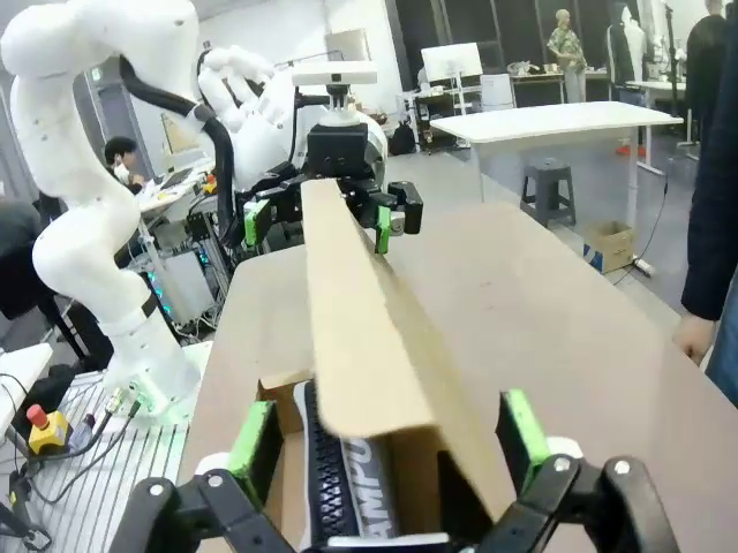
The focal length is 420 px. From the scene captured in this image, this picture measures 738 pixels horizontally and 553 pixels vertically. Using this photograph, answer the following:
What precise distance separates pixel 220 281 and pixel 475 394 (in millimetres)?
2188

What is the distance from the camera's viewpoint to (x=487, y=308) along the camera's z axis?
0.550 m

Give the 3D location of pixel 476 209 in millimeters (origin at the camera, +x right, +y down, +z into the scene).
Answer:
(223, -160, 835)

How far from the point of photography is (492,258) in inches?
25.72

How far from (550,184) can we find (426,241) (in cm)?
189.9

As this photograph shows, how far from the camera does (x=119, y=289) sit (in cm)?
57.6

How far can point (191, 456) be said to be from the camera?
0.415 metres

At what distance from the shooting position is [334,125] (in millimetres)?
364

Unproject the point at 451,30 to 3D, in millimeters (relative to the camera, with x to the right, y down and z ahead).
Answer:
(1118, -3475, 4849)

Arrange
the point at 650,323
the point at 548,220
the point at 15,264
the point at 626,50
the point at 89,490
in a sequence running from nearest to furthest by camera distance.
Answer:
the point at 650,323
the point at 89,490
the point at 15,264
the point at 548,220
the point at 626,50

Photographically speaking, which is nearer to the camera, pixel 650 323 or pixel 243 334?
pixel 650 323

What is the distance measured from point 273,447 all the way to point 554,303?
1.602 feet

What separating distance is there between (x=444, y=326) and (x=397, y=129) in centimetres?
429.4

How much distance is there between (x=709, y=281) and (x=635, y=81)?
4511 millimetres

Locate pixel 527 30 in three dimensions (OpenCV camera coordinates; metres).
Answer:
(2.179, -3.518, 4.686)

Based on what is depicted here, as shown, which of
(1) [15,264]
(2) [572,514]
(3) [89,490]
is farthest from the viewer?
(1) [15,264]

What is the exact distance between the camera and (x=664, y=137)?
3.892 meters

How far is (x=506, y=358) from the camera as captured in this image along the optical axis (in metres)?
0.459

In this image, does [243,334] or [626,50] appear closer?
[243,334]

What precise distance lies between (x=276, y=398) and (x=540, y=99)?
5504 millimetres

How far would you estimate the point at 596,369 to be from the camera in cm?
40.9

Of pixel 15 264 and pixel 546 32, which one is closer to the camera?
pixel 15 264

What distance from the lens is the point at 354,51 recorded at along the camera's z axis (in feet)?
16.283
